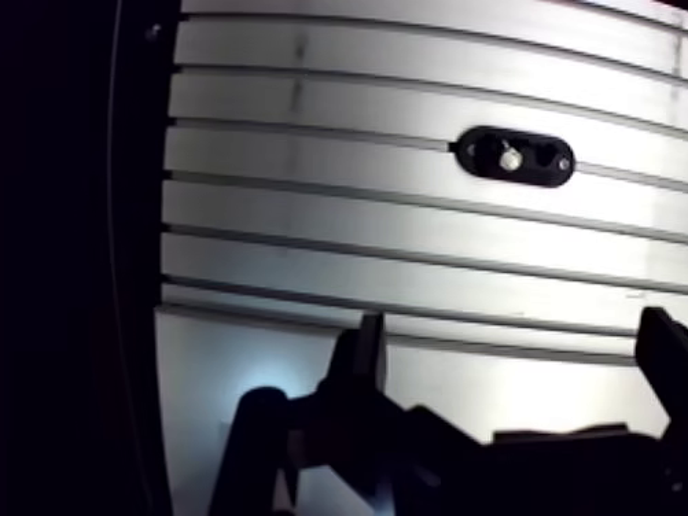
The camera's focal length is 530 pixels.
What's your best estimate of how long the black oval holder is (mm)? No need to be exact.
110 millimeters or so.
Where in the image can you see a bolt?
[508, 157]
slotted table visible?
Yes
